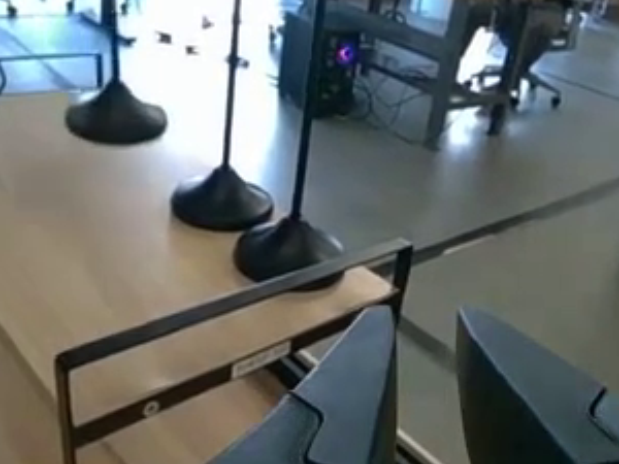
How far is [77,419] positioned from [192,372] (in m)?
0.06

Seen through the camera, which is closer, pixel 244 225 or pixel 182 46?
pixel 244 225

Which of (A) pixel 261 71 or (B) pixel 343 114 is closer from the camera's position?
(B) pixel 343 114

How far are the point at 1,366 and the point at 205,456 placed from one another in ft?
0.58

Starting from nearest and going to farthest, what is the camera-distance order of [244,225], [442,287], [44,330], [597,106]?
[44,330], [244,225], [442,287], [597,106]

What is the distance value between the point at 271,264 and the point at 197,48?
13.994 ft

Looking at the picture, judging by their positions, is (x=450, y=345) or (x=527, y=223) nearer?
(x=450, y=345)

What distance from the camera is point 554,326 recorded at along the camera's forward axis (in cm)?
213.3

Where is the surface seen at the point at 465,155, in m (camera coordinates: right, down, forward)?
(0.811, -0.397, 3.419)

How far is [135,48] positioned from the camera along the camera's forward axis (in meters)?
4.27

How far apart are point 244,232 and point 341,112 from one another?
3347mm

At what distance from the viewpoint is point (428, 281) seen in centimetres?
230.6

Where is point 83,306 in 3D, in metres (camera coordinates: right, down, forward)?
(-0.113, 0.038, 0.352)

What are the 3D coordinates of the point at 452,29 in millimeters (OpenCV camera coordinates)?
(704, -989, 3219)

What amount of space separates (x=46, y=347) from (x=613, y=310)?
2.28 metres

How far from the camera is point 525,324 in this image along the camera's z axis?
6.991ft

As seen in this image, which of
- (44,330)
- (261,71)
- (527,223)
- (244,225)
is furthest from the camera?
(261,71)

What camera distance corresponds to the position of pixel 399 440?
0.47 metres

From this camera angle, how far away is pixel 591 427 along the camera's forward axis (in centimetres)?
6.4

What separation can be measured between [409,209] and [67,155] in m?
2.35

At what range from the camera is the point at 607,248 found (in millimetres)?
2657

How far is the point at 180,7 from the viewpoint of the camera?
472.9 cm

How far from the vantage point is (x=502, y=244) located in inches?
102.64
